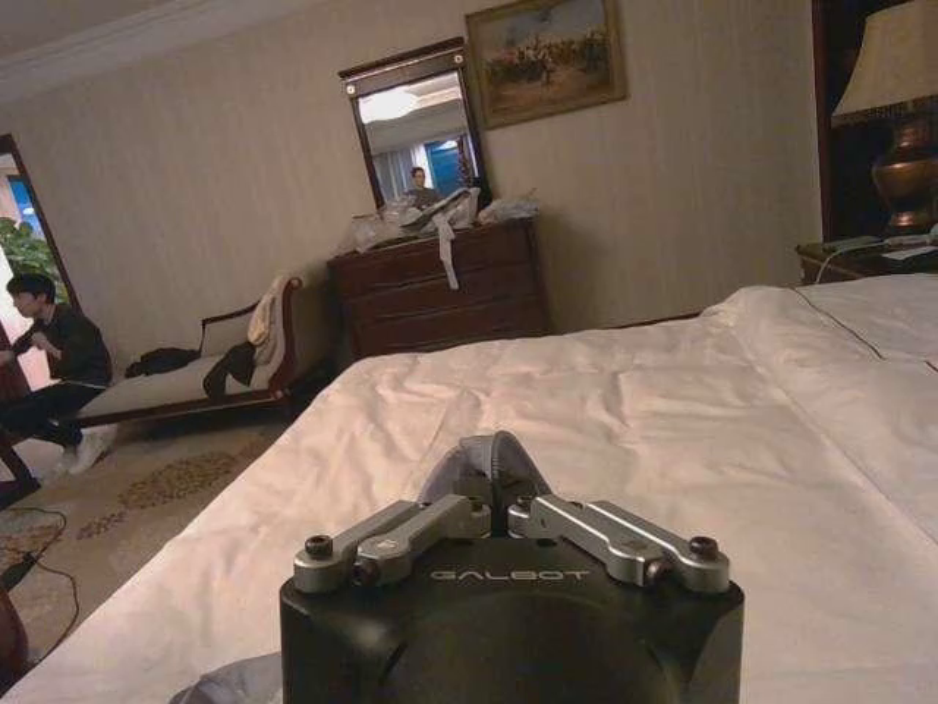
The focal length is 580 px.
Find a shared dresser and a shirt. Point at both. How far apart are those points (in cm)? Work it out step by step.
Shared dresser: pixel (402, 307), depth ≈ 327.2 cm
Shirt: pixel (69, 330), depth ≈ 362.9 cm
Difference across the image ≈ 216.9 cm
Depth difference = 362.9 − 327.2 = 35.7 cm
Straight-line distance = √(difference across the image² + depth difference²) = √(216.9² + 35.7²) = 219.8 cm
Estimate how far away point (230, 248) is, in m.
3.882
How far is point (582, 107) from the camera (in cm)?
328.0
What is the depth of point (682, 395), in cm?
108.3
